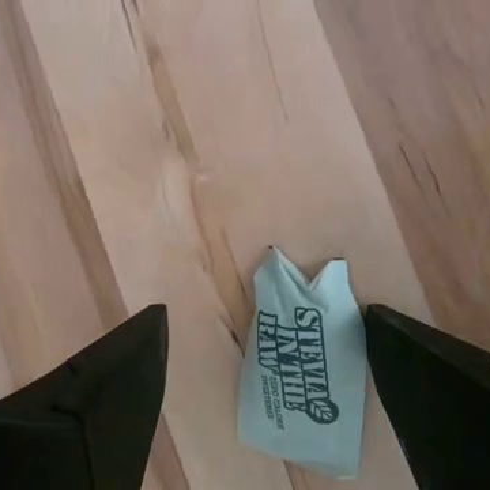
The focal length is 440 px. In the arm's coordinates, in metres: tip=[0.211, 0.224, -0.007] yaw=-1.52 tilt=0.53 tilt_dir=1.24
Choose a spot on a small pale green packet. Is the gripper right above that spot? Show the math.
Small pale green packet: at (304, 362)
Going straight down, the gripper lands at: (275, 321)
Error right in the image ≈ 0.008 m
Error up in the image ≈ -0.009 m
Image right, in the arm's axes = (cos(yaw), sin(yaw)) = (cos(-1.52), sin(-1.52)) = (0.051, -0.999)
Image up, in the arm's axes = (-sin(yaw), cos(yaw)) = (0.999, 0.051)
Move = error right × image right + error up × image up = 0.008 × (0.051, -0.999) + (-0.009) × (0.999, 0.051) = (-0.009, -0.008) m
New position = tip + move = (0.211, 0.224) + (-0.009, -0.008) = (0.202, 0.216) m
Length of the move = √((-0.009)² + (-0.008)²) = 0.012 m
Lined up (within 0.02 m)? 0.012 < 0.02, so yes
